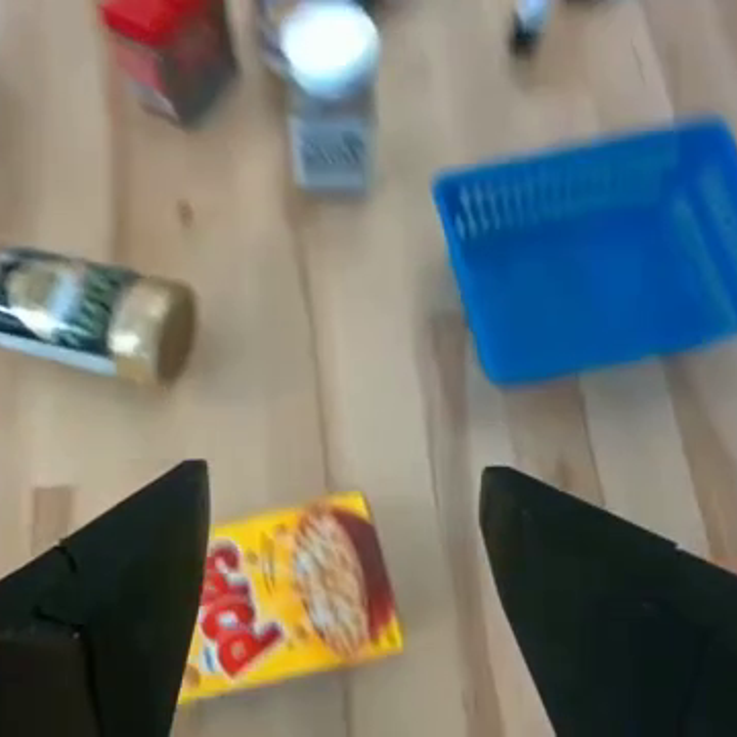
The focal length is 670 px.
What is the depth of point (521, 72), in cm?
38.3
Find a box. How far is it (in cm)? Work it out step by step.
Location: (295, 621)
Edges: (256, 517), (293, 677)
Size in pixels = sqrt((293 - 256)**2 + (677 - 517)**2) = 164 px
Actual size ~ 6.9 cm
Depth = focal length * actual size / size in pixels = 670 * 6.9 / 164 = 28.2 cm
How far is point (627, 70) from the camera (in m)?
0.378
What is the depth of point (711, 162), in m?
0.327
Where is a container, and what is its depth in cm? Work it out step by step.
Location: (72, 310)
Edges: (69, 362), (94, 263)
Size in pixels = sqrt((94 - 69)**2 + (362 - 263)**2) = 102 px
Actual size ~ 5.1 cm
Depth = focal length * actual size / size in pixels = 670 * 5.1 / 102 = 33.5 cm
